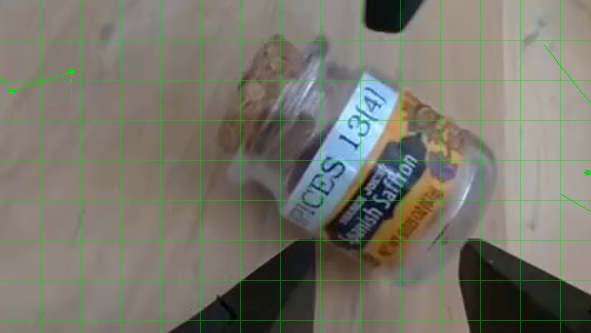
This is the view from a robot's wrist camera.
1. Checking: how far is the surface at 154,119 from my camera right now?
12.7 cm
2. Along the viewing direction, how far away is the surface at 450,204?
10.2 cm
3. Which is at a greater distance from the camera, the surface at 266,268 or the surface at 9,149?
the surface at 9,149
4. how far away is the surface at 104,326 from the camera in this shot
10.2 cm
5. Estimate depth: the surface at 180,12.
14.5 cm
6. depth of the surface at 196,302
11.1 cm
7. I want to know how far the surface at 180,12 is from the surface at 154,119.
3.7 cm
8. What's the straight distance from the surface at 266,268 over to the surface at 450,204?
4.2 cm
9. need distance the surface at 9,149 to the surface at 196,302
5.2 cm
